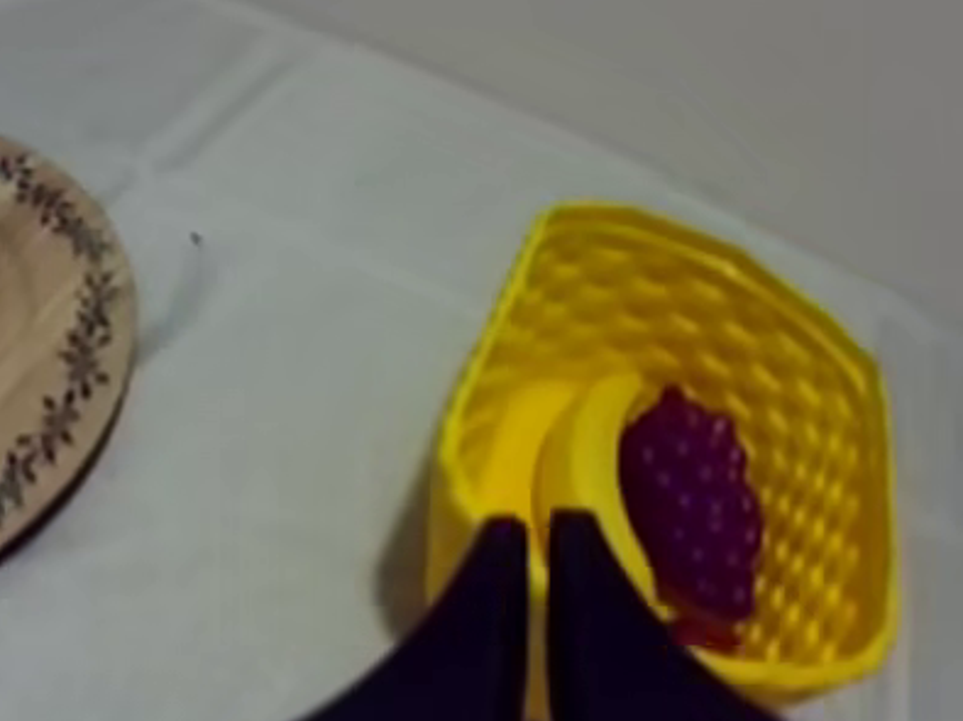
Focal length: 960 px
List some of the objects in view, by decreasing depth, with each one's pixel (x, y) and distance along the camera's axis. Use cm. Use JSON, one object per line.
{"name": "yellow plastic basket", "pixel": [595, 292], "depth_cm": 44.5}
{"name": "red toy fruit", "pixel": [692, 509], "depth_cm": 40.3}

